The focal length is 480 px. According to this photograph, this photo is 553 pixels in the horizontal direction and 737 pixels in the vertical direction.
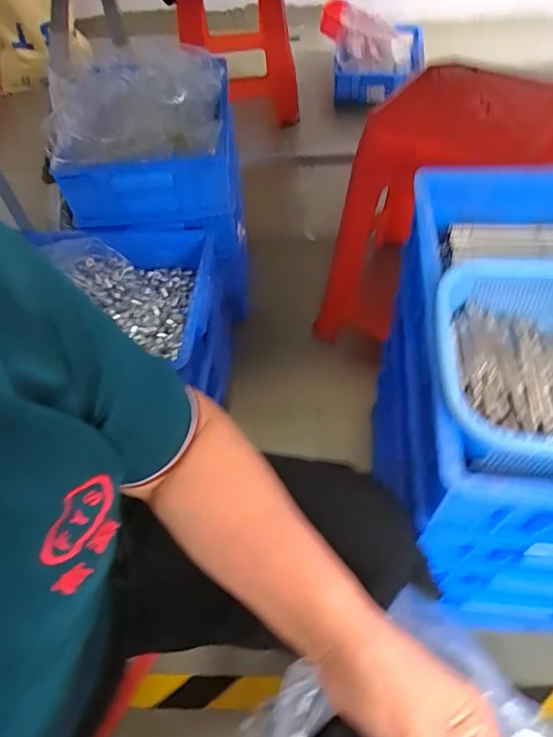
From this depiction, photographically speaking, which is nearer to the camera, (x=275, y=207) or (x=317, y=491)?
(x=317, y=491)

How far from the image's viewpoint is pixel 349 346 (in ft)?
3.373

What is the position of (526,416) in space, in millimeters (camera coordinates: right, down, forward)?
(219, 42, 419)

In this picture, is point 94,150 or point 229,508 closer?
point 229,508

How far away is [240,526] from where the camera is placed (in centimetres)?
33.4

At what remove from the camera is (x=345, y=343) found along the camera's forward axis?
1.042 meters

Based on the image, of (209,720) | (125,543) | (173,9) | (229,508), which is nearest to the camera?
(229,508)

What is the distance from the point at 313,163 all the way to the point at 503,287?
2.913 ft

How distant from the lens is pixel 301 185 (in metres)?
1.277

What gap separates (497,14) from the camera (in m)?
1.776

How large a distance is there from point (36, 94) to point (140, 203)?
3.991 feet

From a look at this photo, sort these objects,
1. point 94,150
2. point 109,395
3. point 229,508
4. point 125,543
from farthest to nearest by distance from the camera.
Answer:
1. point 94,150
2. point 125,543
3. point 229,508
4. point 109,395

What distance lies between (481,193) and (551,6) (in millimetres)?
1690

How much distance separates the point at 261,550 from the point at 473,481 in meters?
0.165

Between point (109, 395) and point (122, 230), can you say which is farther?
point (122, 230)

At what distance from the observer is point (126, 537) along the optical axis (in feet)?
1.322

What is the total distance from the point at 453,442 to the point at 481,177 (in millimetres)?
361

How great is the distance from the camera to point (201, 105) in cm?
88.0

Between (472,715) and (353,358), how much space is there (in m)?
0.803

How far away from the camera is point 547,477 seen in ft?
1.142

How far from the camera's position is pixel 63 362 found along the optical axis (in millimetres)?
235

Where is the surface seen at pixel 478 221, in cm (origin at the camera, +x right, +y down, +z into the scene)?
(25.7, -18.8, 61.1)

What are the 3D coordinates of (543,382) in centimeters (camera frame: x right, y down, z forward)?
(24.5, 1.3, 43.9)
